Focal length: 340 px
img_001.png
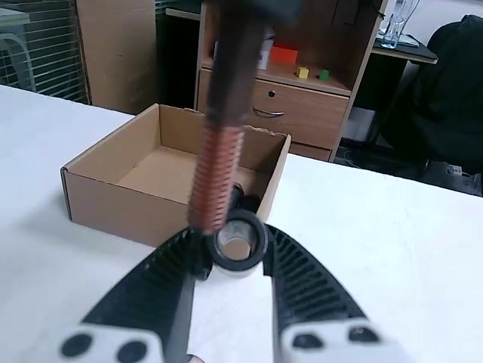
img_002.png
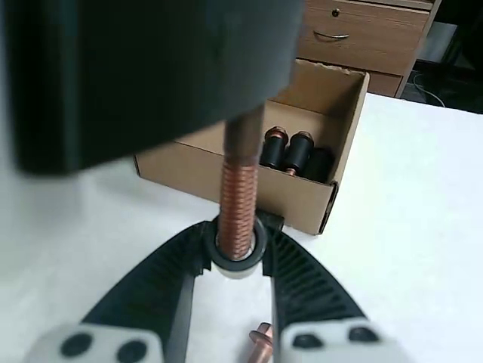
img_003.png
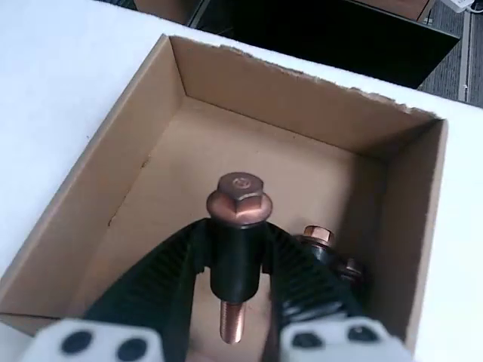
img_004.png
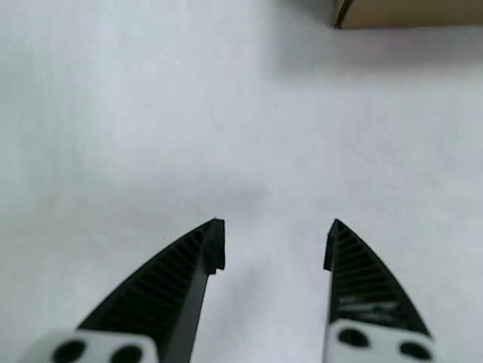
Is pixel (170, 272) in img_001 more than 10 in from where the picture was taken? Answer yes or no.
no

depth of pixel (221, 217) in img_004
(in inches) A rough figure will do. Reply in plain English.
Maybe 6 in.

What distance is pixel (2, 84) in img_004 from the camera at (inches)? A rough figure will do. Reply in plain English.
Close to 7 in.

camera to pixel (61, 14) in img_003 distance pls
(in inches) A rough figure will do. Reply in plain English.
12 in.

